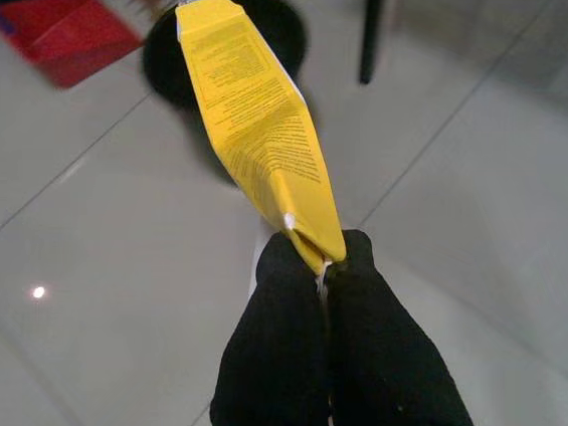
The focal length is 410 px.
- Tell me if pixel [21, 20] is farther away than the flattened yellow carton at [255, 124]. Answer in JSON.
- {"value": true}
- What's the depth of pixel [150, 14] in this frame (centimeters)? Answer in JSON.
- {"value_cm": 97.4}
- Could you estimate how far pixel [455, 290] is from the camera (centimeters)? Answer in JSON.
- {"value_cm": 63.5}
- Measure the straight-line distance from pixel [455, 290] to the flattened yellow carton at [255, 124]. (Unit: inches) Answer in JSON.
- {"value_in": 23.4}
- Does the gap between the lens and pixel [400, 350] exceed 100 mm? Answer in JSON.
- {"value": false}
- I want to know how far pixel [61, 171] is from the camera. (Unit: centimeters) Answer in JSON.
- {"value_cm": 82.1}
